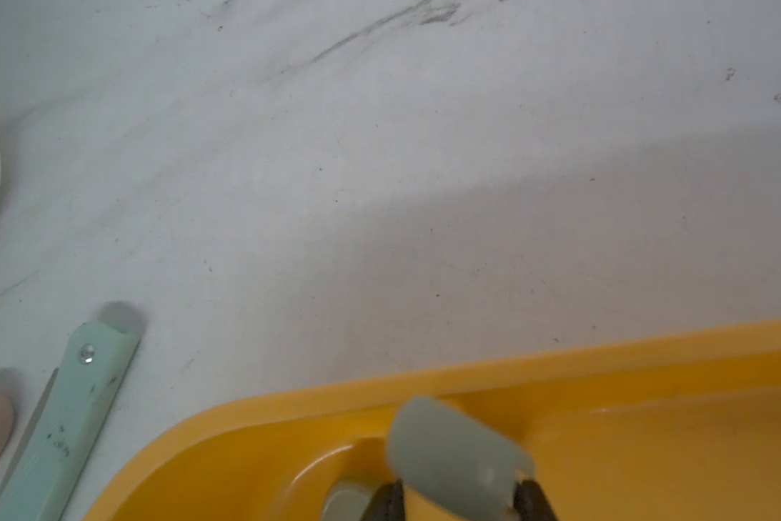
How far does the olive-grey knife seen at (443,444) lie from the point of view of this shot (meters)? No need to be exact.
0.08 m.
